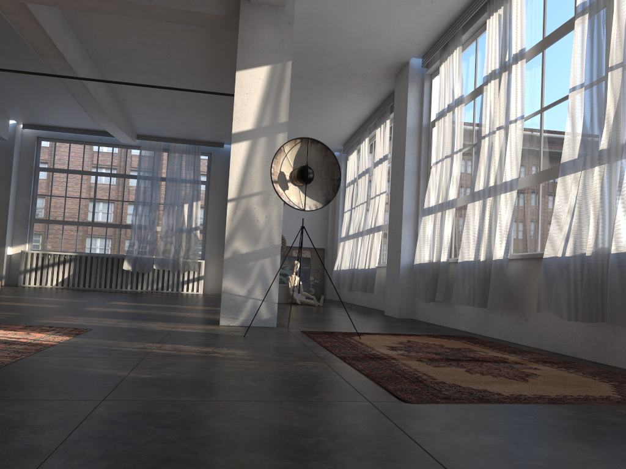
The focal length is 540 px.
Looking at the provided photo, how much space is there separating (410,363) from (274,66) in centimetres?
374

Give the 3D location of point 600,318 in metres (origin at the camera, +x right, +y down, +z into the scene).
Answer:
(1.90, 0.52, 3.88)

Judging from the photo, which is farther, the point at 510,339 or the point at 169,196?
the point at 169,196

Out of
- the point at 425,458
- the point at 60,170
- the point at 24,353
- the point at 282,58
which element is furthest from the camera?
the point at 60,170

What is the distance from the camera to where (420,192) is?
8227 mm

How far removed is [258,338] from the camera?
461cm

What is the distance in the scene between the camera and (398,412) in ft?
7.23

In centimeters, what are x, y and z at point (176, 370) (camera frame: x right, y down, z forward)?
(-85, 66, 288)

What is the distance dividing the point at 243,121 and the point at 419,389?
155 inches

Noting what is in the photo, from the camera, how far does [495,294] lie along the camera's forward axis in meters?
5.27

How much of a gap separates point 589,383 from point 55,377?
2830 millimetres

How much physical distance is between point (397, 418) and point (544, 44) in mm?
4537

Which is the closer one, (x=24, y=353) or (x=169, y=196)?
(x=24, y=353)

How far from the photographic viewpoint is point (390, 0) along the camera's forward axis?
662cm

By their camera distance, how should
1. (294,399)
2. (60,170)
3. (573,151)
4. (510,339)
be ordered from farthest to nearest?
(60,170) > (510,339) > (573,151) > (294,399)

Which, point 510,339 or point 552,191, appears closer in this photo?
point 552,191

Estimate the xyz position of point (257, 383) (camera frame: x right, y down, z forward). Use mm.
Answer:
(-385, 673, 2660)

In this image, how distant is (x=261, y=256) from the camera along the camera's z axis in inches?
225

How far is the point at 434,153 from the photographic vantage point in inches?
318

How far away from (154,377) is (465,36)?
609 centimetres

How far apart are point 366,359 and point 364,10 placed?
4.99 m

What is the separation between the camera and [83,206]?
45.0ft

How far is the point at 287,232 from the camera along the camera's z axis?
48.4 ft
